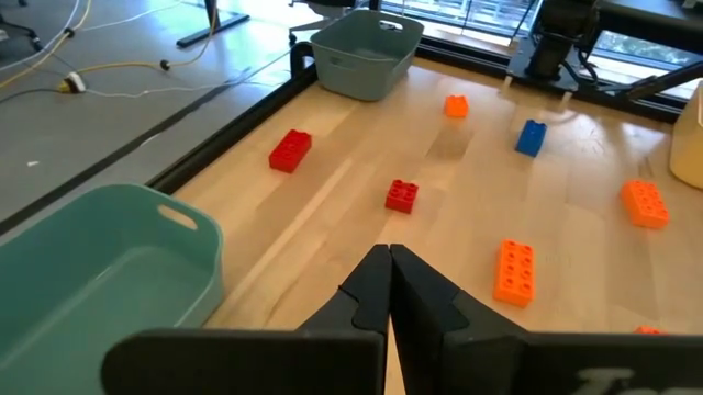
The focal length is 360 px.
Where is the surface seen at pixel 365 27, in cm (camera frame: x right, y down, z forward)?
(2.0, -34.2, 69.9)

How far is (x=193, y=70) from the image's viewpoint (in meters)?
2.695

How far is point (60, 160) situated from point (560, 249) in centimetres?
238.7

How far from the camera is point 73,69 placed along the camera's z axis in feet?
8.612

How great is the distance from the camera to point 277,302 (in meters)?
0.334

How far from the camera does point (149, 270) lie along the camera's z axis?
348mm

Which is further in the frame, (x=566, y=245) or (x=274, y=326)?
(x=566, y=245)

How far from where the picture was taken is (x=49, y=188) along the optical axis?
1761 millimetres

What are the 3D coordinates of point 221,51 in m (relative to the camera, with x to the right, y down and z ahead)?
(-1.118, -1.258, 2.960)

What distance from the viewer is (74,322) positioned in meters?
0.307

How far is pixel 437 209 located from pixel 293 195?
6.88 inches

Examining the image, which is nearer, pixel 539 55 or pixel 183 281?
pixel 183 281

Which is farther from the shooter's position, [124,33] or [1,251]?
[124,33]

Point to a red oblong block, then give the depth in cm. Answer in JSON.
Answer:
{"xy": [290, 150], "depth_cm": 46.6}

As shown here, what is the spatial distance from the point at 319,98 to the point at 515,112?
1.095 ft

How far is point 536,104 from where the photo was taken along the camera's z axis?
2.056 ft

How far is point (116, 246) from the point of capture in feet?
1.132

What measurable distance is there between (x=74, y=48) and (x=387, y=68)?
3.427 meters
